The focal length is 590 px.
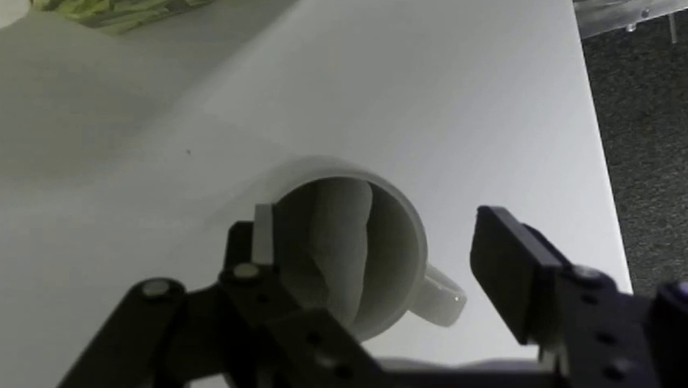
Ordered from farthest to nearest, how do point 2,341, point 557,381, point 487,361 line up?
point 487,361
point 2,341
point 557,381

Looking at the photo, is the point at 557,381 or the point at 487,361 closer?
the point at 557,381

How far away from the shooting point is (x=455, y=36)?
32.4 centimetres

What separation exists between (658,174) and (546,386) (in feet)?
5.100

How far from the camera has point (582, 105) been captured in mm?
342

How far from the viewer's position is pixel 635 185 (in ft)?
4.878

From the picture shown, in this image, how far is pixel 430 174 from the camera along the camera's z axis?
33.7 centimetres

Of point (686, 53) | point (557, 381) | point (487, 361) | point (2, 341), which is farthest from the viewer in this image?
point (686, 53)

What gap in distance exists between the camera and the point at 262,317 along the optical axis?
10.7 cm

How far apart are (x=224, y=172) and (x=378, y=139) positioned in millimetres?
86

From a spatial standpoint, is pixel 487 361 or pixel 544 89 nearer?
pixel 544 89

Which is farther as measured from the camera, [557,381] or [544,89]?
[544,89]

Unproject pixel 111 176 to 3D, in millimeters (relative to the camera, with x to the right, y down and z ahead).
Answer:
(-126, -9, 309)

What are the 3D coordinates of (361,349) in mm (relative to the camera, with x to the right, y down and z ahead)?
(2, 25, 97)

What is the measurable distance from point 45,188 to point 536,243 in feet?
0.847

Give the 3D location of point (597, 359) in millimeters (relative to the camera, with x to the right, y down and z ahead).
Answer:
(40, 26, 101)

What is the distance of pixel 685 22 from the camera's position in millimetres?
1399

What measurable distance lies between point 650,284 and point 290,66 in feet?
4.897

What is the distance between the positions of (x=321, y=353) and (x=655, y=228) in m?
1.611

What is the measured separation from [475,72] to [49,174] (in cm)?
23.7

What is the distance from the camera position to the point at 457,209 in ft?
1.125

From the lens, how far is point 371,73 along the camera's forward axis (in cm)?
32.1

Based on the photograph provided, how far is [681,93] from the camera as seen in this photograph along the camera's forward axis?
1.445 metres
